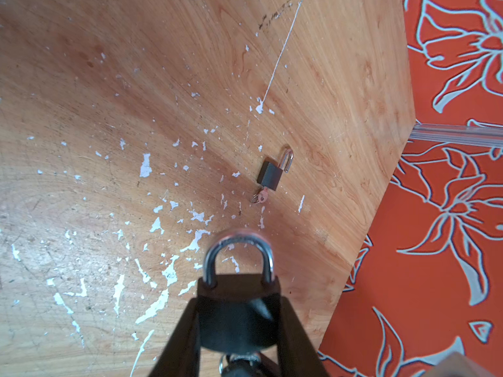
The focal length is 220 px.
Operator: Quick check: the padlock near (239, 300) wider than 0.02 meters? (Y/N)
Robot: Y.
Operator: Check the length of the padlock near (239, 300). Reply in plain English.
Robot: Around 0.046 meters long.
